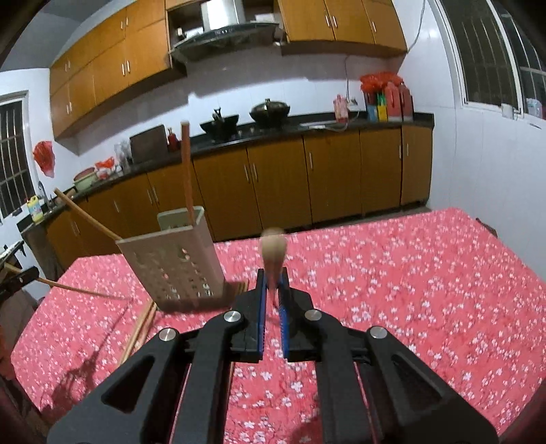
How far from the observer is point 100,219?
143.5 cm

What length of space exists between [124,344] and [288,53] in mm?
2117

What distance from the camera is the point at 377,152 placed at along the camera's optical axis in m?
1.363

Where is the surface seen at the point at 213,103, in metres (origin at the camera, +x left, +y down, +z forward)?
(0.533, -1.068, 1.640)

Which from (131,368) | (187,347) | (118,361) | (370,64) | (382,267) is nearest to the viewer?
(131,368)

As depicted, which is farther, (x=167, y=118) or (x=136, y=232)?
(x=167, y=118)

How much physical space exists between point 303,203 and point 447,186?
125.7 centimetres

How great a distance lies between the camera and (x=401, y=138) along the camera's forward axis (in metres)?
1.314

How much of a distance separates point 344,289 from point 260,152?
1.194 metres

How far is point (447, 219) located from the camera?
1.295 ft

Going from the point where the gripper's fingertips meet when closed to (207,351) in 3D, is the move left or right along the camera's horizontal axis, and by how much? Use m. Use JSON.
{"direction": "left", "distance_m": 0.023}

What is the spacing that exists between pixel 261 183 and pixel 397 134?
1.105 meters

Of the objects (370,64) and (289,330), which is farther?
(370,64)

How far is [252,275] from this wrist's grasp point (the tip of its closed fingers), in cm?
23.6

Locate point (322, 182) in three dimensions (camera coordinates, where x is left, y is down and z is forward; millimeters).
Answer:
(-353, -279, 1455)

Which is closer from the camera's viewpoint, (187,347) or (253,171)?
(187,347)

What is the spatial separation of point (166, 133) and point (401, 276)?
82.26 inches

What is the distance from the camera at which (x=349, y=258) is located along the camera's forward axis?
13.95 inches

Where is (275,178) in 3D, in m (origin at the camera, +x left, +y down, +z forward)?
(-0.019, -0.299, 1.421)

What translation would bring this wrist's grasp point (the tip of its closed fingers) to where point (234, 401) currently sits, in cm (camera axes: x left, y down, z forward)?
(4.3, 15.9, 3.5)

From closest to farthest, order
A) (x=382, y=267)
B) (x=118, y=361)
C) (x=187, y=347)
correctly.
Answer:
(x=187, y=347) → (x=118, y=361) → (x=382, y=267)

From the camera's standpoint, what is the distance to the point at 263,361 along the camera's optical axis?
0.691 feet

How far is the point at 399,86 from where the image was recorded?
4.334 ft

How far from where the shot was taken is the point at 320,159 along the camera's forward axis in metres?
1.378

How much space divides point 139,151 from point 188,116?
1.988 feet

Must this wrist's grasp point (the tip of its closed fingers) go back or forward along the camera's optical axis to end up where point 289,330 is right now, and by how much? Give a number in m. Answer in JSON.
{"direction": "back", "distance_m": 0.055}

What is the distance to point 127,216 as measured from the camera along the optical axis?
57.08 inches
